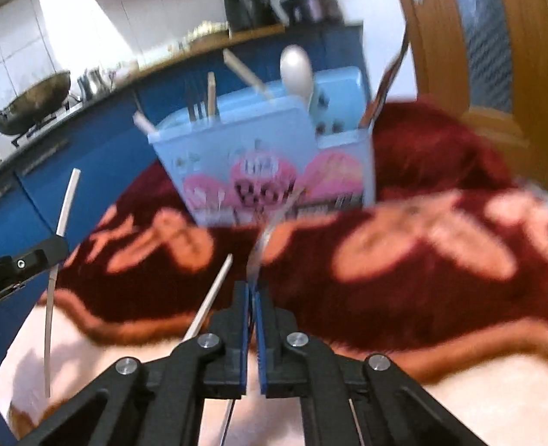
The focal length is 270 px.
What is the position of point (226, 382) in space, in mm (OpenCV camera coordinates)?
(-13, 46, 66)

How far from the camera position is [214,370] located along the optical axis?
70 millimetres

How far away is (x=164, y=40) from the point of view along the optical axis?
953mm

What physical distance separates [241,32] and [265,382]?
1298mm

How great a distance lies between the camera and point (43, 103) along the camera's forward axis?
19.62 inches

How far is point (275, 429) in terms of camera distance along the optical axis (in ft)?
0.341

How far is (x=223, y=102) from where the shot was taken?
0.238 m

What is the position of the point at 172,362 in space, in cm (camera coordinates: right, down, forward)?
(-2.9, 4.1, 6.5)

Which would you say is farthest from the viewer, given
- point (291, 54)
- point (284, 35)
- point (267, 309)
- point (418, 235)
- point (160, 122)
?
point (284, 35)

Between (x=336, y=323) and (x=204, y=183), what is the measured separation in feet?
0.529

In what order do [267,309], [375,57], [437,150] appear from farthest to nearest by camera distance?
[375,57], [437,150], [267,309]

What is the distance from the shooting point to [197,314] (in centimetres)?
16.9

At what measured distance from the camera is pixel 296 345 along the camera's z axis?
78 millimetres

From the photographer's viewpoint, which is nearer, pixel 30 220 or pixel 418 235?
pixel 418 235

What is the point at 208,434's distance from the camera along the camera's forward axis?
106mm

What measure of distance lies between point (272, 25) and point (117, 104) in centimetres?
82.3

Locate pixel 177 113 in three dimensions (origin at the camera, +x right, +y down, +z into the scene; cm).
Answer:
(-26.8, -31.2, 67.2)

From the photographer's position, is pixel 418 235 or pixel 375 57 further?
pixel 375 57

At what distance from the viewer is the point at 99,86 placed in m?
0.771

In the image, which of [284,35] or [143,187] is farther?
[284,35]

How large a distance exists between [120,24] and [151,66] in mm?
637

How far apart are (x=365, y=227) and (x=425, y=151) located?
0.478ft

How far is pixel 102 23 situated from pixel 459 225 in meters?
1.353
